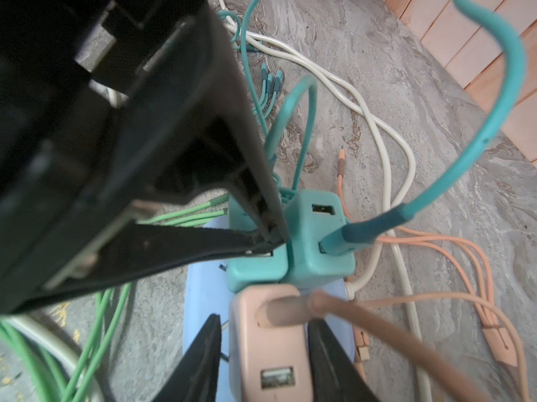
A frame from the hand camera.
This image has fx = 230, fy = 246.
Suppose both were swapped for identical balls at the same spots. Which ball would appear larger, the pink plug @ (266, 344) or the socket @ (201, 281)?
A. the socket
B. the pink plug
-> B.
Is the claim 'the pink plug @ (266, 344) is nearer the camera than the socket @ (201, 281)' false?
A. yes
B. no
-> B.
